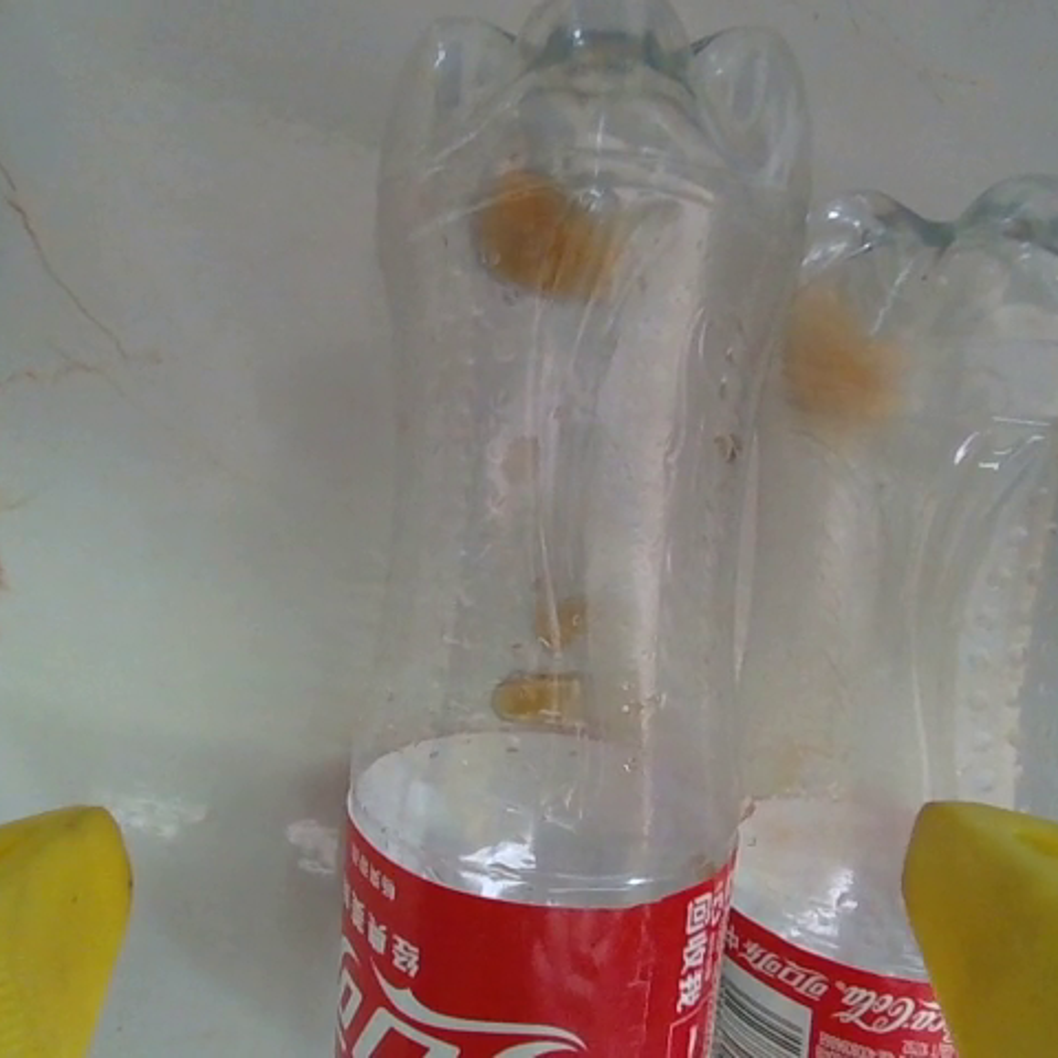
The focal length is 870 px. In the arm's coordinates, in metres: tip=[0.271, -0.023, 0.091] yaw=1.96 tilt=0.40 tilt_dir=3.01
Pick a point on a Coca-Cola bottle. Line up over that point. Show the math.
Coca-Cola bottle: at (964, 391)
Where the gripper would land: (480, 770)
Offset right in the image ≈ 0.103 m
Offset up in the image ≈ 0.052 m
Image right, in the arm's axes = (cos(yaw), sin(yaw)) = (cos(1.96), sin(1.96)) = (-0.379, 0.925)
Image up, in the arm's axes = (-sin(yaw), cos(yaw)) = (-0.925, -0.379)
Move = offset right × image right + offset up × image up = 0.103 × (-0.379, 0.925) + 0.052 × (-0.925, -0.379) = (-0.087, 0.076) m
Target = tip + move = (0.271, -0.023) + (-0.087, 0.076) = (0.184, 0.053) m
Length of the move = √((-0.087)² + 0.076²) = 0.116 m
Lined up before the move (within 0.02 m)? 0.116 ≥ 0.02, so no
